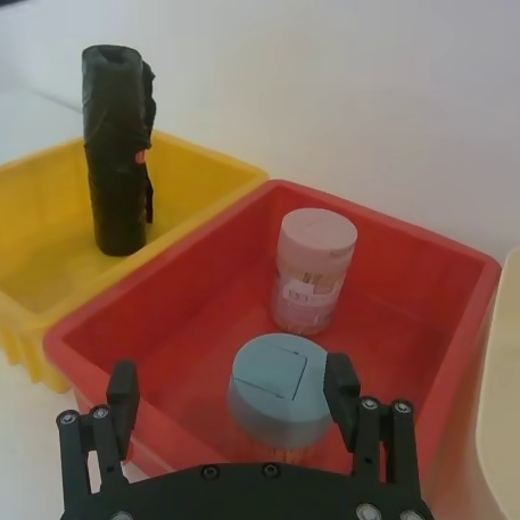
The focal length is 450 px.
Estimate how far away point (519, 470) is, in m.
0.26
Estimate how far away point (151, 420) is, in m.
0.19
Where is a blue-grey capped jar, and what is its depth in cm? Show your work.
Pixel: (280, 393)
Edge pixels: (281, 333), (281, 447)
Size in the image = 447 − 333 = 114 px
Real size ≈ 5.1 cm
Depth = focal length × real size / size in the image = 450 × 5.1 / 114 = 20.1 cm
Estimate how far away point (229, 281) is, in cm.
35.9
